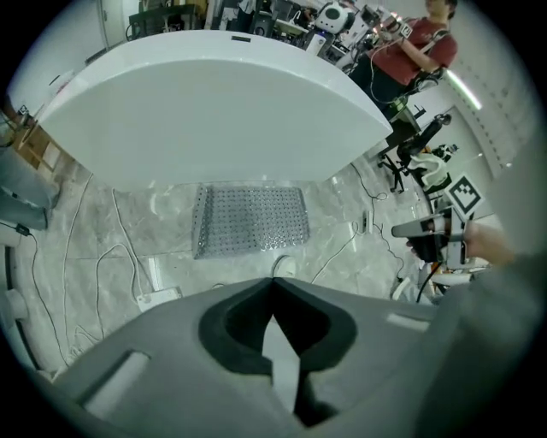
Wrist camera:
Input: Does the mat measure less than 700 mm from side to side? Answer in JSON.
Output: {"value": true}
